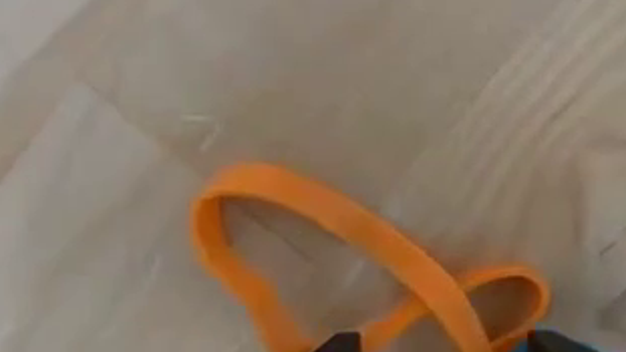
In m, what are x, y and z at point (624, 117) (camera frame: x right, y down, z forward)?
(0.053, -0.010, 0.108)

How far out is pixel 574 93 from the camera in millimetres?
107

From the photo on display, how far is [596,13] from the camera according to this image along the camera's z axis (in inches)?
4.09

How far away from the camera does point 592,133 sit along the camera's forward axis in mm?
108

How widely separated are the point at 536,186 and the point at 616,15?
0.030m

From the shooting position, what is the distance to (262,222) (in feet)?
0.359

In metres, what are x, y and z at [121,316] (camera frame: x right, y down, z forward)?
(-0.032, 0.024, 0.112)

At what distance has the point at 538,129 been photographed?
0.354 ft

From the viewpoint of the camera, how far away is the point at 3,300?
0.111 metres

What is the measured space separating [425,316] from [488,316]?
0.012m

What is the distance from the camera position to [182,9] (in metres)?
0.102

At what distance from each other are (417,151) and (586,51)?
0.105 feet

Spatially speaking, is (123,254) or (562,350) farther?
(123,254)

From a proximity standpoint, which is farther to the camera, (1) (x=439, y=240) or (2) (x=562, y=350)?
(1) (x=439, y=240)

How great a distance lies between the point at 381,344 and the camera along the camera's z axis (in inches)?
4.43

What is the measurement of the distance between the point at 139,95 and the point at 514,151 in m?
0.061

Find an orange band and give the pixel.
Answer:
(405, 280)
